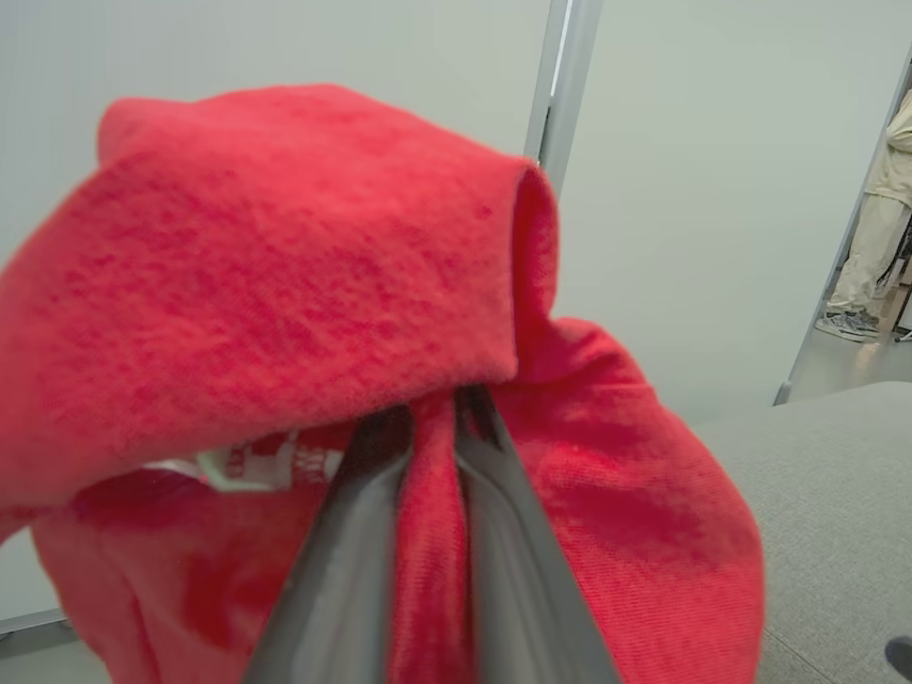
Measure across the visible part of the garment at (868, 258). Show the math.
Real size ≈ 69.3 cm
Edge pixels: (853, 311), (886, 197)
Size in the image = √((886 − 853)² + (311 − 197)²) = 119 px
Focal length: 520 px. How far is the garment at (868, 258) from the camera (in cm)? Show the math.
Distance = focal length × real size / size in the image = 520 × 69.3 / 119 = 302.8 cm
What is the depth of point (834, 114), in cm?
100.8
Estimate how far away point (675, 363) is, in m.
1.052
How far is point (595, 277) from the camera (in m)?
0.853
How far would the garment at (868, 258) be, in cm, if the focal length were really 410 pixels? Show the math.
Distance = focal length × real size / size in the image = 410 × 69.3 / 119 = 238.8 cm
